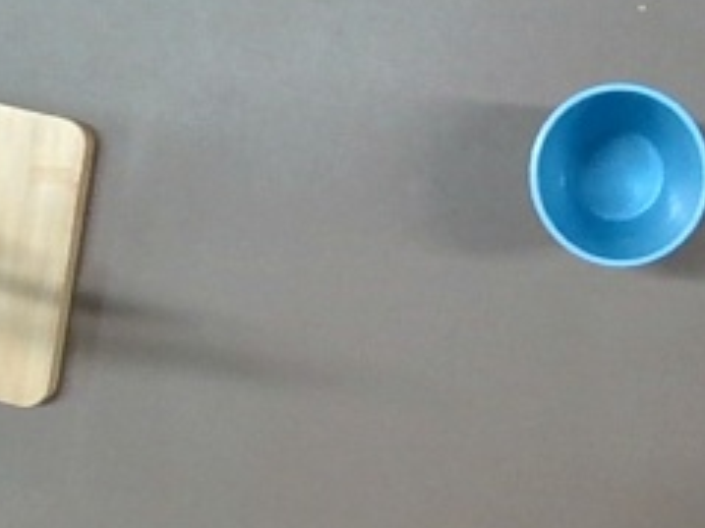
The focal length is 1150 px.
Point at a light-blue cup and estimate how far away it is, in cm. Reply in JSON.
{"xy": [620, 160], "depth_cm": 59.5}
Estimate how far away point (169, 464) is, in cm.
63.9
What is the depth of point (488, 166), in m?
0.60
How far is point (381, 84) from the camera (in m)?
0.60
